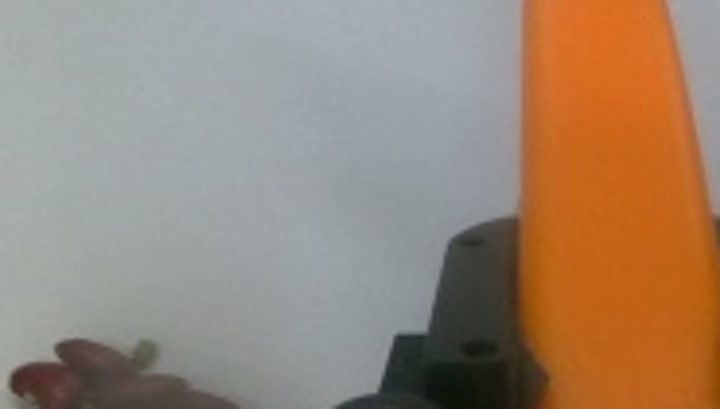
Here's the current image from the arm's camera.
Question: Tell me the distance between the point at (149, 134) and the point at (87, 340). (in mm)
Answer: 59

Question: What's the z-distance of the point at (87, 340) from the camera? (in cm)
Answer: 17.3

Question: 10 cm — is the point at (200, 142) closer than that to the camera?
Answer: no

